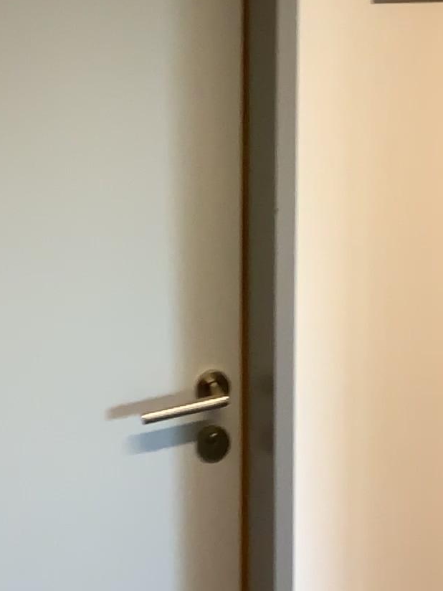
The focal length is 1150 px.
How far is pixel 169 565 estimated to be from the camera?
178 centimetres

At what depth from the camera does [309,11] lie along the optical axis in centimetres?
145

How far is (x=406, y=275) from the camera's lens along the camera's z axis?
5.22ft

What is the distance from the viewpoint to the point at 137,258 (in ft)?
5.33

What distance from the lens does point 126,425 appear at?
170cm

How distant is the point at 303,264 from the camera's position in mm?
1553

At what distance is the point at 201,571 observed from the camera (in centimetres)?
179

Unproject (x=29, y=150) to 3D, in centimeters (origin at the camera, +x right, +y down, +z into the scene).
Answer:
(-26, -19, 154)

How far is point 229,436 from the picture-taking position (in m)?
1.73

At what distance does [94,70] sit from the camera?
153 cm
